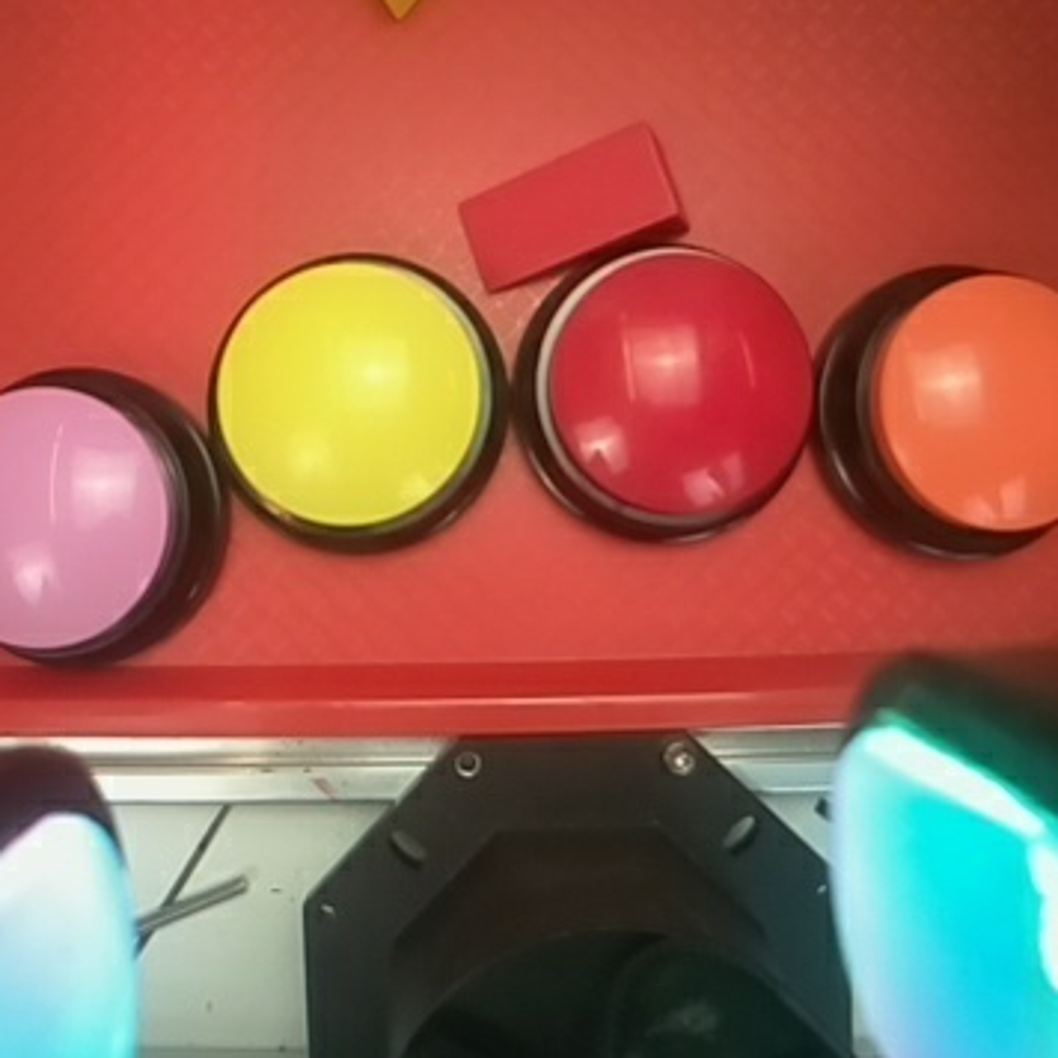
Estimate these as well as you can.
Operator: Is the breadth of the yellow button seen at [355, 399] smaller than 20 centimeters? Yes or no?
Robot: yes
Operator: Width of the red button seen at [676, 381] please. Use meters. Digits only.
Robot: 0.078
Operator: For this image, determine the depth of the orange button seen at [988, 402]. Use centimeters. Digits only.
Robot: 26.3
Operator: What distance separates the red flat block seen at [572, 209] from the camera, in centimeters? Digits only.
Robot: 29.0
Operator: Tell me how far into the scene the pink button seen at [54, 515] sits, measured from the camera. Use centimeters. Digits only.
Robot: 25.5
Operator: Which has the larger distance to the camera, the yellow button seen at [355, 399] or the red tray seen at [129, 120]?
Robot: red tray
